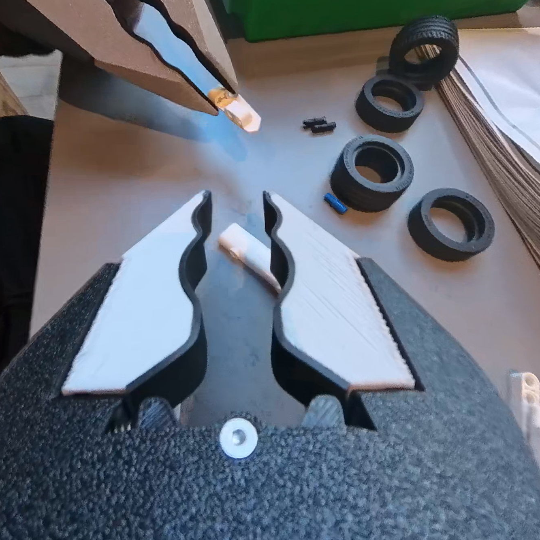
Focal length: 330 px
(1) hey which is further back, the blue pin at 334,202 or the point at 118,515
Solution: Looks like the blue pin at 334,202.
